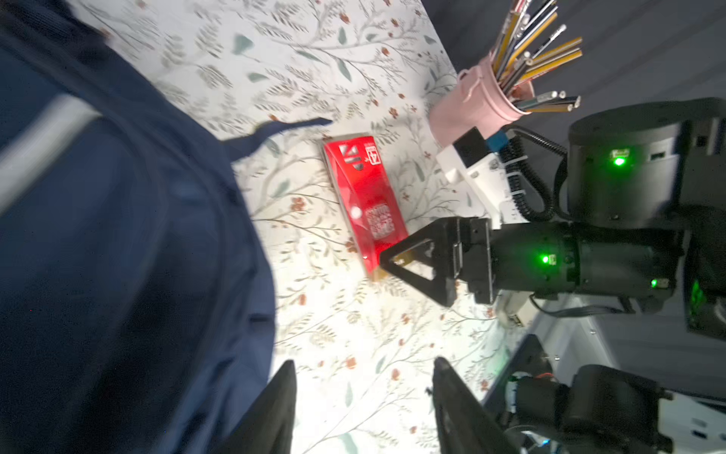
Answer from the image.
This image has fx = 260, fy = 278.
The navy fabric near <137, 292> is the target. Does the red packet need to go farther from the camera or closer to it to reach it? Answer with one word.
=> closer
Consider the red packet. Is the navy fabric near <137, 292> to its right or its left in the image?
=> left
vertically in the picture, does the red packet go down or up to reach the navy fabric near <137, 292>?
=> down
